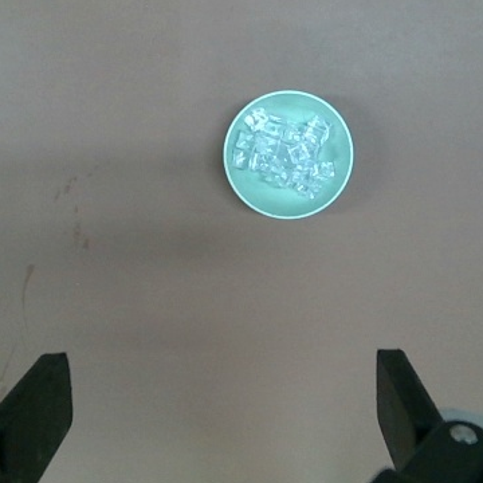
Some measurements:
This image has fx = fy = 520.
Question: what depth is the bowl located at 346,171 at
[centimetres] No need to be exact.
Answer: approximately 54 cm

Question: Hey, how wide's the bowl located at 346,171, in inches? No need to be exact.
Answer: approximately 5 in

